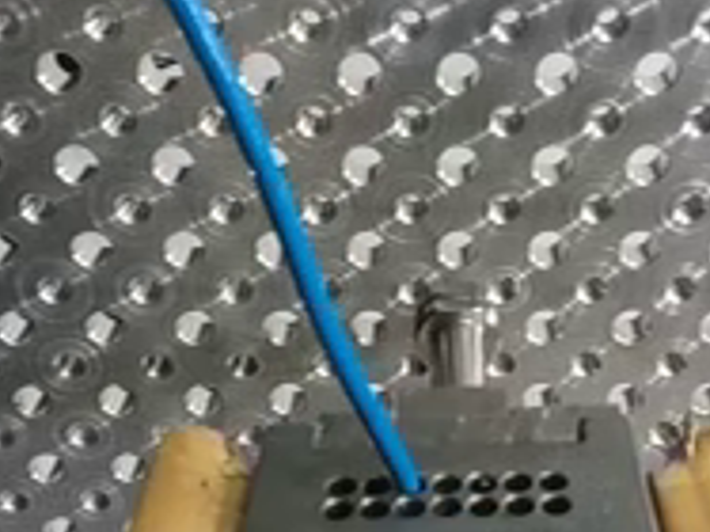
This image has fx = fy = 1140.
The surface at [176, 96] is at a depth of 23 centimeters.
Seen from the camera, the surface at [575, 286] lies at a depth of 25 centimeters.
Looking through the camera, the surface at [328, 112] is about 23 centimeters away.
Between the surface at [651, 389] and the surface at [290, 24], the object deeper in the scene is the surface at [651, 389].
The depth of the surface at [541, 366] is 26 centimeters.
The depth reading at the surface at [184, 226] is 25 centimeters.
